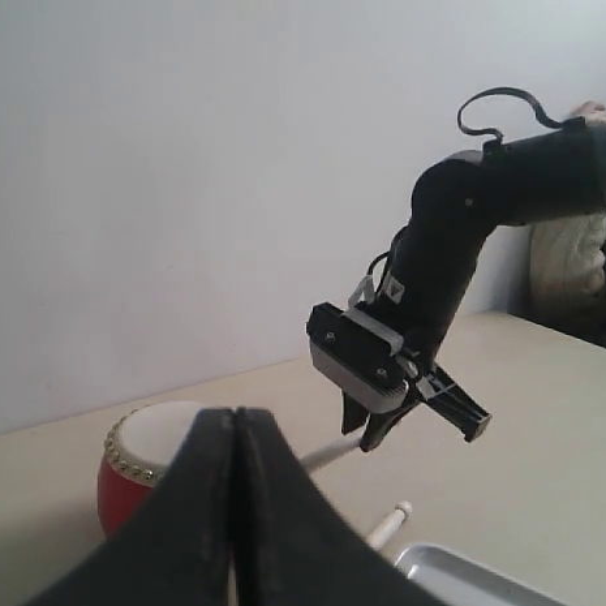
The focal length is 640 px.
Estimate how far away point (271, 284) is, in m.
0.831
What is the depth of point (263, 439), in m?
0.102
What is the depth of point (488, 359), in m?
0.875
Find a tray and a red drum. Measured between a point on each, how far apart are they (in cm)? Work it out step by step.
Tray: at (486, 596), depth ≈ 48.8 cm
Red drum: at (145, 442), depth ≈ 50.6 cm
Gap in the image plane ≈ 28.2 cm
Depth gap = 50.6 − 48.8 = 1.8 cm
Distance = √(gap in the image plane² + depth gap²) = √(28.2² + 1.8²) = 28.3 cm
